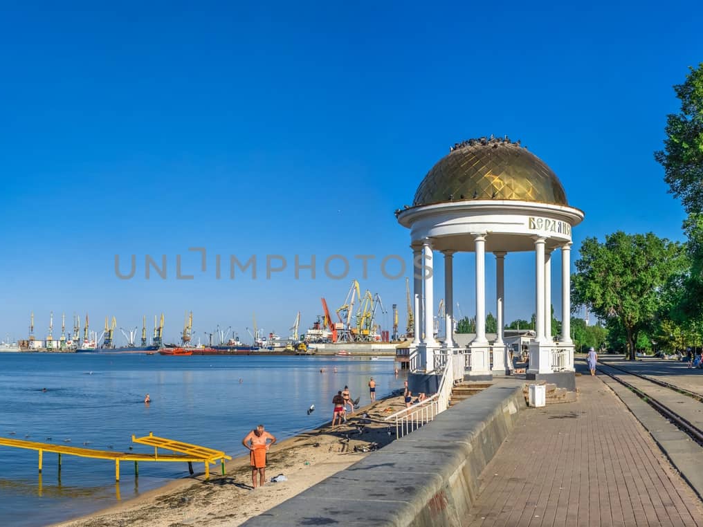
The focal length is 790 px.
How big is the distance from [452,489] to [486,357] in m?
20.0

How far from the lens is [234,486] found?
2065 cm

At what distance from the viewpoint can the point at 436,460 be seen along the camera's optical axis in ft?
28.4

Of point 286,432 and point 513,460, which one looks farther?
point 286,432

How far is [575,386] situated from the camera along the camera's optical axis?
29.6 meters

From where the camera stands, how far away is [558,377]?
93.4 feet

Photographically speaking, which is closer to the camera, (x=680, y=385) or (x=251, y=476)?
(x=251, y=476)

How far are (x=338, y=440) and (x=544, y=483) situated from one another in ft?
54.0

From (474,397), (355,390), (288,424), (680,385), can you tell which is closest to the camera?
(474,397)

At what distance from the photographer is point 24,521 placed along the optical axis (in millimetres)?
19294

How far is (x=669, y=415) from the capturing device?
2182 cm

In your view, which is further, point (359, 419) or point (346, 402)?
point (346, 402)

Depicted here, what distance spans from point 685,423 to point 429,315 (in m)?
10.6

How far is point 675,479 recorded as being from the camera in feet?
38.5

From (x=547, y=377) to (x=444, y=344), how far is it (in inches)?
145

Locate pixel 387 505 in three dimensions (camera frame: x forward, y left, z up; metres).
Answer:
(6.34, -0.28, -1.92)

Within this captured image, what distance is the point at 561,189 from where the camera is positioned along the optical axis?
29.8 m

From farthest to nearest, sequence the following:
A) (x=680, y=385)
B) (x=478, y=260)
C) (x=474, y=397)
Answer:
(x=680, y=385) → (x=478, y=260) → (x=474, y=397)

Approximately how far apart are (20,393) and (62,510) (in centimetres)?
5907

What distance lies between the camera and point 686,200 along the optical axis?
133ft

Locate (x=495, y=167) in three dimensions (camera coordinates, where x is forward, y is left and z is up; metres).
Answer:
(28.05, -4.95, 3.34)

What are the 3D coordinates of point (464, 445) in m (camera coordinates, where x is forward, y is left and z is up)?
(10.05, -1.39, -2.27)

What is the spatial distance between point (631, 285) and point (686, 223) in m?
43.0
